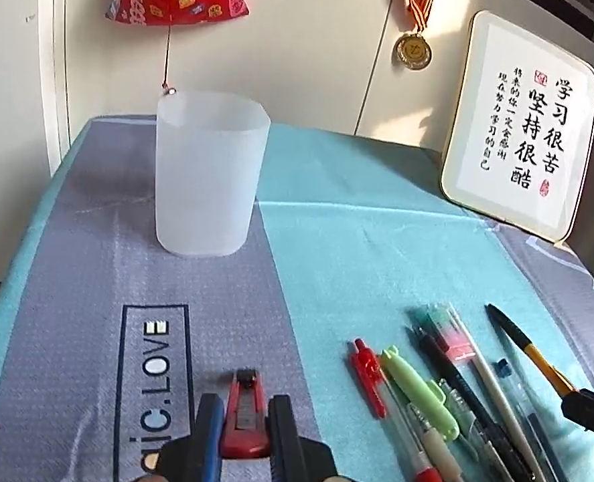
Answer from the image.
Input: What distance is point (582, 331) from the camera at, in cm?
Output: 31.9 centimeters
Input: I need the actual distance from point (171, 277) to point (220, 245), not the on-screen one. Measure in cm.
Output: 4.1 centimeters
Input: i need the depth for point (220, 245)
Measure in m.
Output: 0.275 meters
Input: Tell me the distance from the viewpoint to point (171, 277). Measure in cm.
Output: 25.3 centimeters
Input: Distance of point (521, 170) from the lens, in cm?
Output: 42.4 centimeters
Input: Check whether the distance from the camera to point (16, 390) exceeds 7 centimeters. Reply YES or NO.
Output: YES
